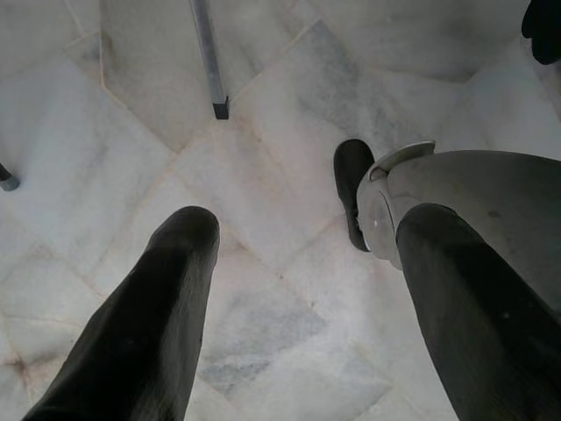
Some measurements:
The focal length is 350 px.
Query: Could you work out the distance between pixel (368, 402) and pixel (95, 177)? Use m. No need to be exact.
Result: 0.63 m
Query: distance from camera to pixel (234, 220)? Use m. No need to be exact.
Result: 0.60 m
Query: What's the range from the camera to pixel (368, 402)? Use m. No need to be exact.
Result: 0.64 m
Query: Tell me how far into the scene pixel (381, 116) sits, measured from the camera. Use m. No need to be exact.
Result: 0.57 m
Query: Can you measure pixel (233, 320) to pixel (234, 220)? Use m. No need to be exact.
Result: 0.18 m
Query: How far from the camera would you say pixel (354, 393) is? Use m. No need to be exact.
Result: 0.64 m
